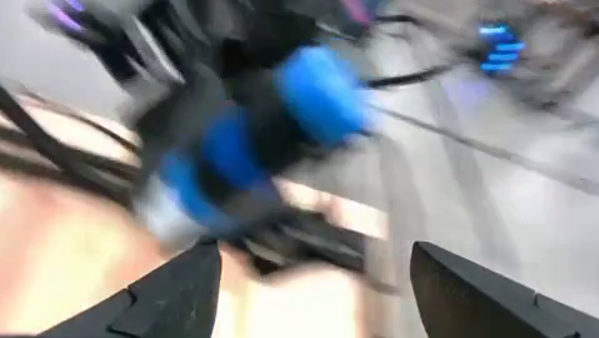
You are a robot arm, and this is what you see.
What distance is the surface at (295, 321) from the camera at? 60.6 cm or so.
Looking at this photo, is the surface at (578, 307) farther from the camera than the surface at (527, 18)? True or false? False
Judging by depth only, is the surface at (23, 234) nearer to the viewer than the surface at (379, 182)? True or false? True
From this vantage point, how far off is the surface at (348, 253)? Approximately 72.9 cm.
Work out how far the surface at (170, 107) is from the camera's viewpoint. 21.1 cm, roughly.
